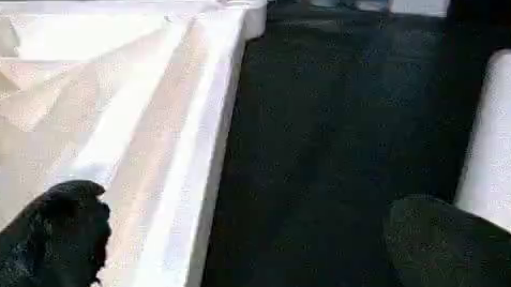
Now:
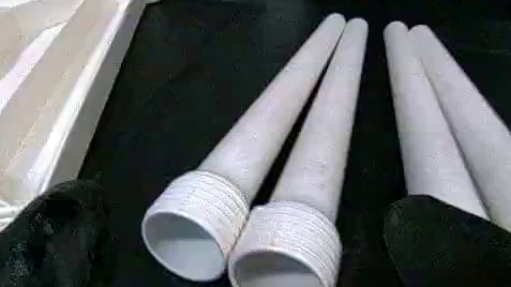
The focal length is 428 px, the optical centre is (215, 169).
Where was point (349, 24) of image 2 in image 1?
out of view
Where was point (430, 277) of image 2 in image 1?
on the gripper
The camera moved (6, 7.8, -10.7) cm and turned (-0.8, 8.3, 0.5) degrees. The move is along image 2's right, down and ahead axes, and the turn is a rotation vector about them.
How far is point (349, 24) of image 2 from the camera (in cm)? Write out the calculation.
Same point in image 1: out of view, so can't triangulate
Estimated depth ≈ 50.3 cm
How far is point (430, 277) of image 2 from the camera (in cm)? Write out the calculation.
Same point in image 1: it moves with the camera, so can't triangulate
Estimated depth ≈ 8.4 cm
